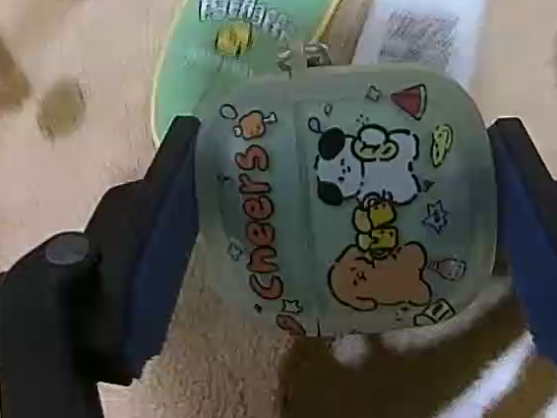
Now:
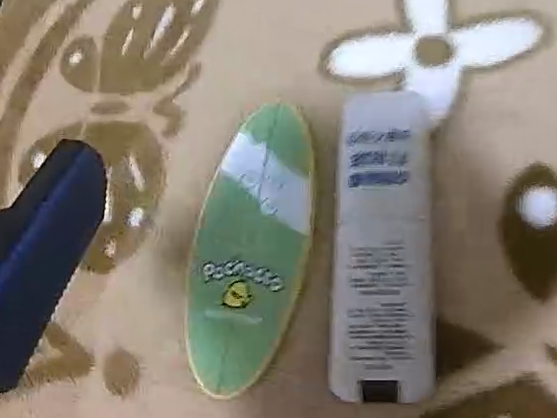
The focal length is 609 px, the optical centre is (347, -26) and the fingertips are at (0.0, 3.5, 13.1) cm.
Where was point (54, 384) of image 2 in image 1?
out of view
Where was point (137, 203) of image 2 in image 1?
out of view
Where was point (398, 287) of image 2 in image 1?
[436, 69]
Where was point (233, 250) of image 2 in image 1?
out of view
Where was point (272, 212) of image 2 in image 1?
out of view
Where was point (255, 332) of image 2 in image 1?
[244, 84]
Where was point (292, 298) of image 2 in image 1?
[302, 53]
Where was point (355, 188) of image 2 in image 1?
out of view
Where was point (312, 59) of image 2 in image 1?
out of view
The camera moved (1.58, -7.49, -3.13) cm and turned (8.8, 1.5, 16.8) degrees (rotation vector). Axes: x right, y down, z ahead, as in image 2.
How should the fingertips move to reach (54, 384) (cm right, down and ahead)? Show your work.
Match in image 1: out of view, so can't triangulate
Depth by eye ≈ 23.0 cm
Right of the camera ≈ -14.9 cm
Down from the camera ≈ 20.8 cm
From the fingertips = (right, down, depth) - fingertips = (-14.9, 20.8, 23.0) - (0.0, 3.5, 13.1) = (-14.9, 17.3, 9.9) cm
Between the fingers? no
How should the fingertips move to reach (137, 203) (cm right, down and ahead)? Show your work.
Match in image 1: out of view, so can't triangulate
Depth by eye ≈ 28.8 cm
Right of the camera ≈ -11.0 cm
Down from the camera ≈ 11.9 cm
From the fingertips = (right, down, depth) - fingertips = (-11.0, 11.9, 28.8) - (0.0, 3.5, 13.1) = (-11.0, 8.4, 15.7) cm
Between the fingers? no
